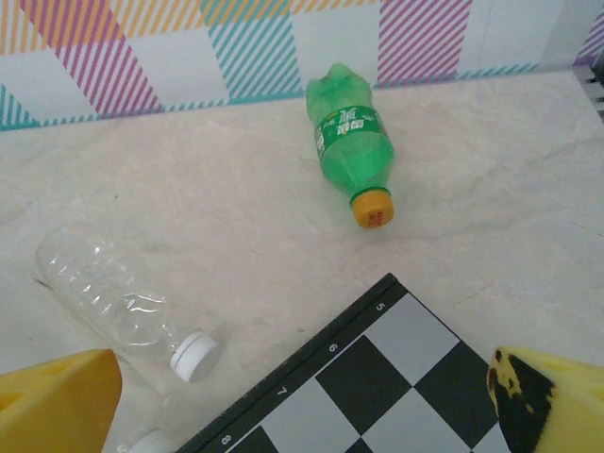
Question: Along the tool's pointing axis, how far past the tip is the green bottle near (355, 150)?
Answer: 217mm

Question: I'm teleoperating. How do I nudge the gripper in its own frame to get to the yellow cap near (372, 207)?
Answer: 52mm to the right; 34mm down; 183mm forward

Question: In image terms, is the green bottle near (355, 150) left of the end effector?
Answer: Nope

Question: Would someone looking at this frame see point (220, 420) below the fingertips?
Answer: Yep

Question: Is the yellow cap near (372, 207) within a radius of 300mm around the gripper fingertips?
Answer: Yep

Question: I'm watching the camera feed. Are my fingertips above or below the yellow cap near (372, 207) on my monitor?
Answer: Below

